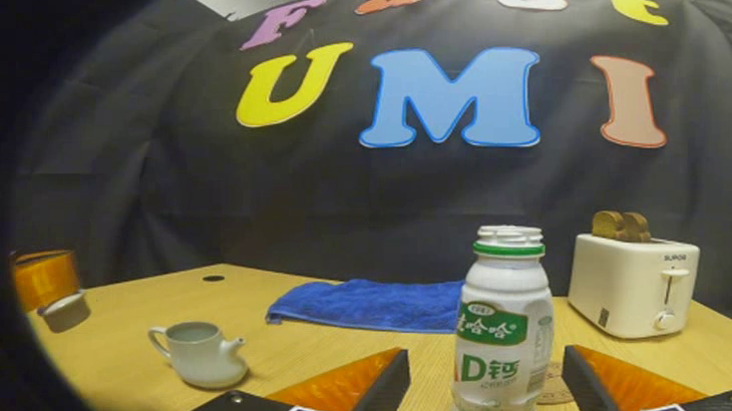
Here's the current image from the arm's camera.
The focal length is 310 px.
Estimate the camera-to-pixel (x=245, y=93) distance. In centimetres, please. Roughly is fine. about 78 cm
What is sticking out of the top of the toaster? Slices of toasted bread
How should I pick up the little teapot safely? Hold it gently by its handle and keep it upright, since it may be breakable and could spill.
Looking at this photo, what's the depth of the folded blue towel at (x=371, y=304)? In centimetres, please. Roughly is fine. about 43 cm
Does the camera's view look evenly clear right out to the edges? No, the left edge is darkened and curved, as if seen through a wide-angle lens.
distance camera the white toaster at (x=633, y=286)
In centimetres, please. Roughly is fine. about 25 cm
